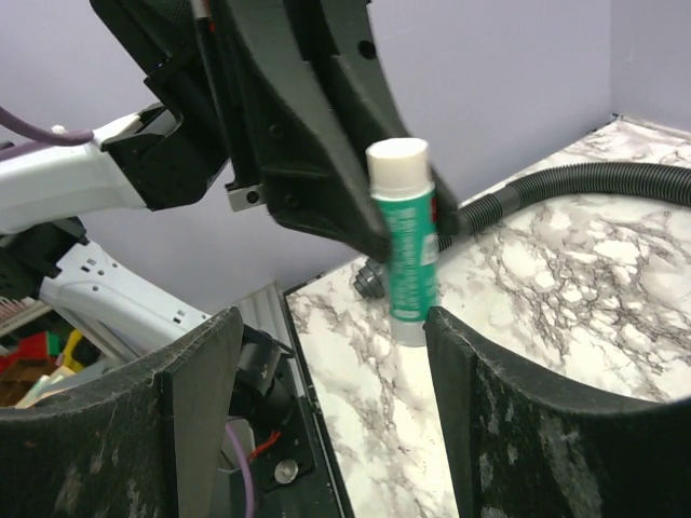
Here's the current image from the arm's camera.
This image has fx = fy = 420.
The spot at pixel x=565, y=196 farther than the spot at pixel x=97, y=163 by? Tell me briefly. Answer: Roughly 38.5 cm farther from the camera.
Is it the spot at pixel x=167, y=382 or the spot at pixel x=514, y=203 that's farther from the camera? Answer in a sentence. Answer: The spot at pixel x=514, y=203 lies farther out.
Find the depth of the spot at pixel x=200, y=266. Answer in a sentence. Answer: It's roughly 75.2 cm from the lens.
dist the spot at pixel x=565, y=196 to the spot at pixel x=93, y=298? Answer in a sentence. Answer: That's roughly 68.0 cm.
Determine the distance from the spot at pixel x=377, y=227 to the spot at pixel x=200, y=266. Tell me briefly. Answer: 67.7 cm
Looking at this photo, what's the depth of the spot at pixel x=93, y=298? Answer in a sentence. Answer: It's roughly 41.8 cm from the lens.
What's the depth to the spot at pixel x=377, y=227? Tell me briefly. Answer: About 13.3 cm from the camera.
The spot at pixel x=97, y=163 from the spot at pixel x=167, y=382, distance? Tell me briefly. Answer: 27.4 cm or so.
